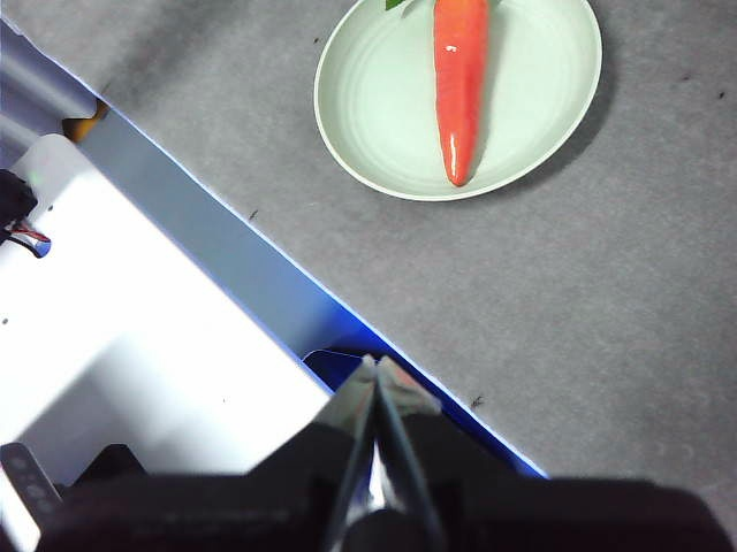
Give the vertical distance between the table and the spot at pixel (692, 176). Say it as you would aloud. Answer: zero centimetres
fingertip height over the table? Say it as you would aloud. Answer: twenty centimetres
